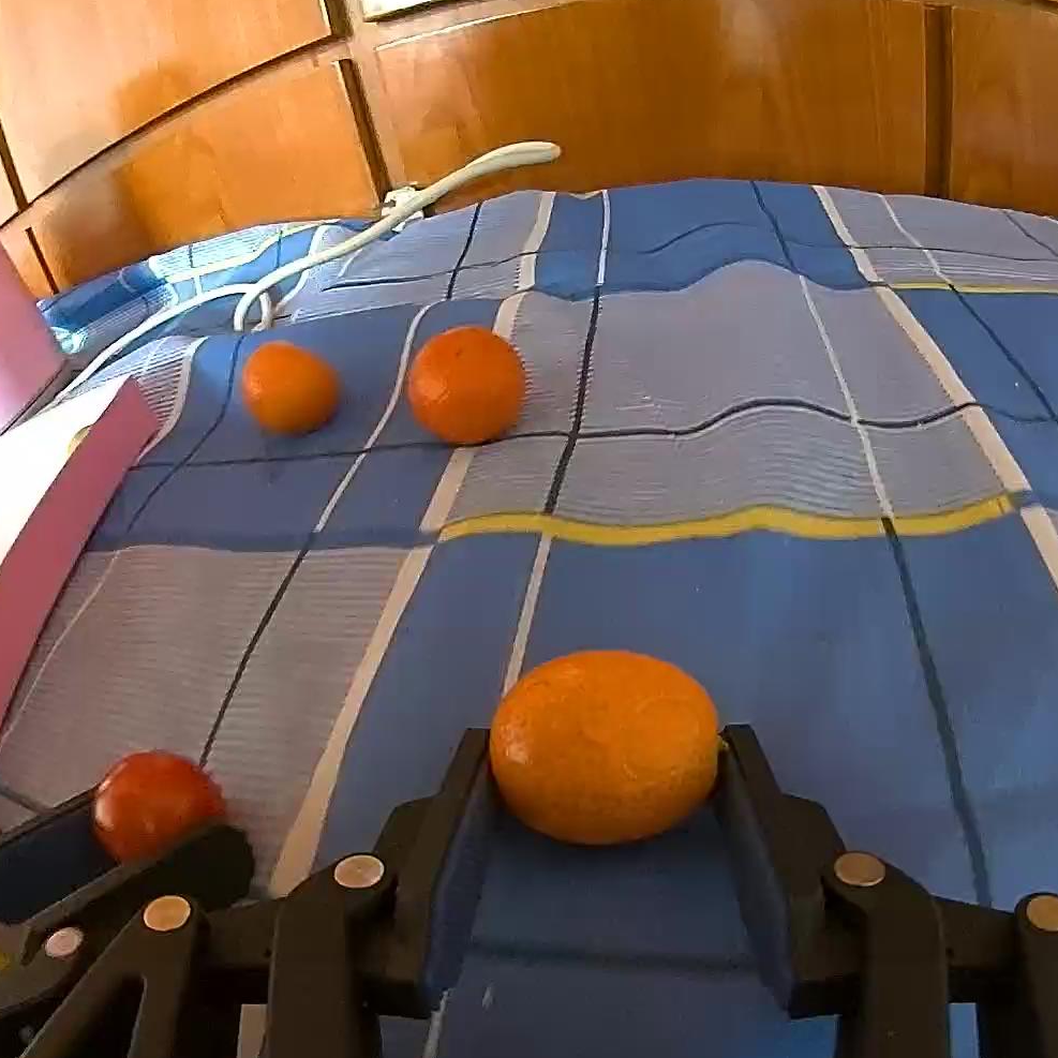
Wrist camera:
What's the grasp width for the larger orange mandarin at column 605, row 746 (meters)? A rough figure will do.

Around 0.04 m across.

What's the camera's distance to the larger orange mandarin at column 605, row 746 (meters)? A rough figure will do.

0.10 m from the camera.

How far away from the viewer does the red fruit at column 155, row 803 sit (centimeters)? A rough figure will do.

I'd estimate 10 cm.

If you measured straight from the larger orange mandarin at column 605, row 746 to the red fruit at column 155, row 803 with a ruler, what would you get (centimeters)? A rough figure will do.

roughly 9 cm

